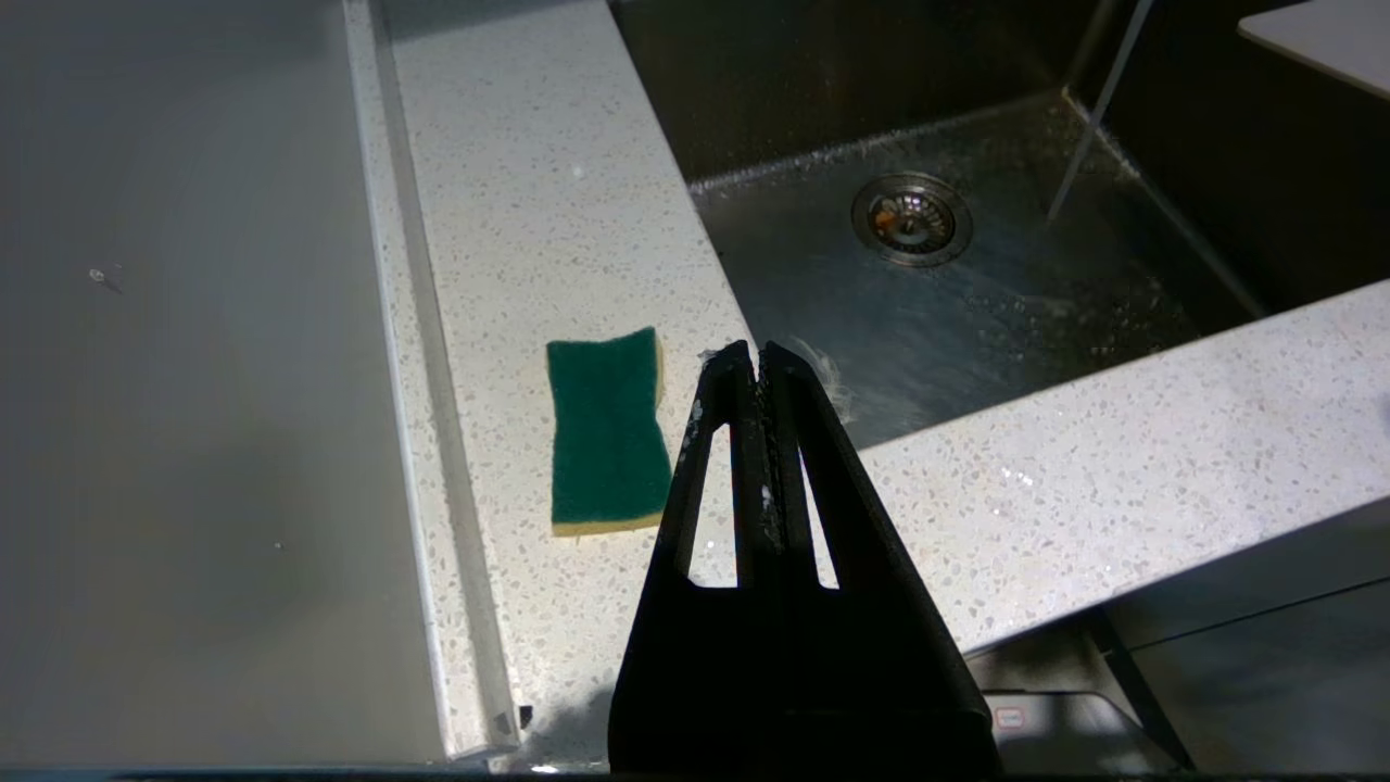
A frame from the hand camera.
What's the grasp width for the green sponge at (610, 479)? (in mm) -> Around 51mm.
